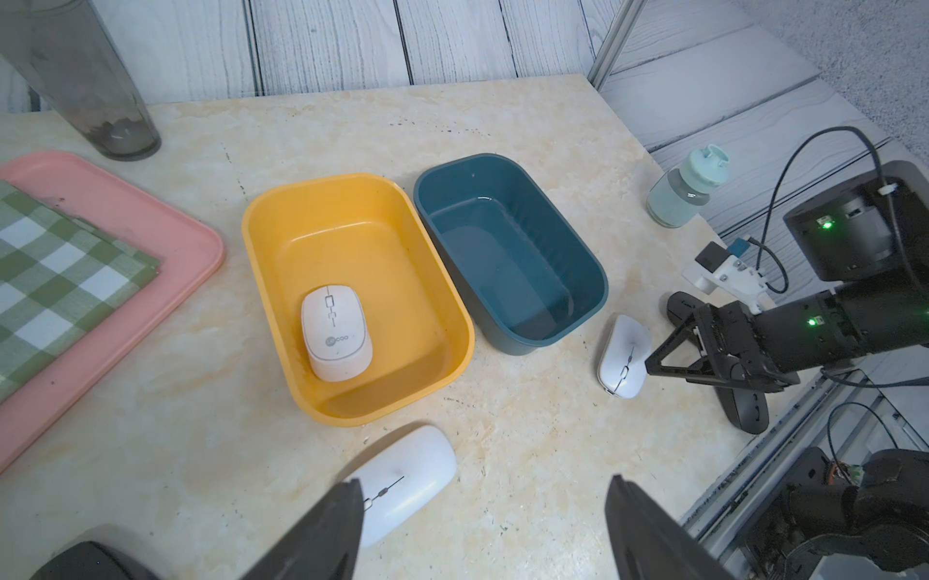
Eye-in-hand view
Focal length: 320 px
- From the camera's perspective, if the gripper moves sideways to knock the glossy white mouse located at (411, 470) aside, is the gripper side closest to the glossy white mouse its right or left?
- Left.
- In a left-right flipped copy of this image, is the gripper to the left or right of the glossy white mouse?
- Left.
